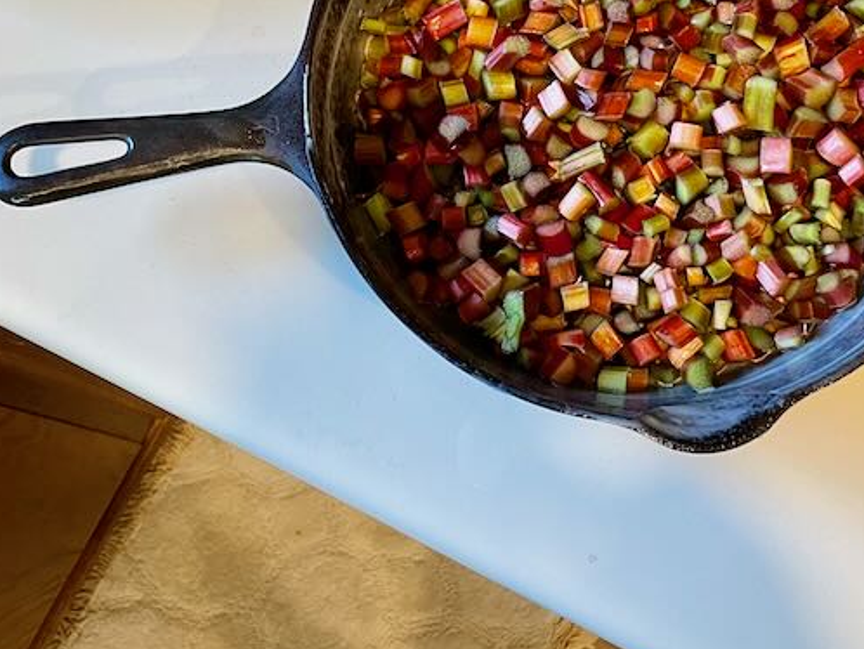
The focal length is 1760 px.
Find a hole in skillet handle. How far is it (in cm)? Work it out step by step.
Pixel: (65, 157)
Edges: (9, 165), (129, 146)
Size in pixels = sqrt((129 - 9)^2 + (165 - 146)^2) = 121 px
True size: about 5.2 cm
Depth = focal length * true size / size in pixels = 1760 * 5.2 / 121 = 75.6 cm
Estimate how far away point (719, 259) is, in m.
0.740
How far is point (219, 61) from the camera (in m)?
0.778
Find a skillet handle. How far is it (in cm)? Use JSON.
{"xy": [160, 146], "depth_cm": 68.4}
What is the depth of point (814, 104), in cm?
75.0
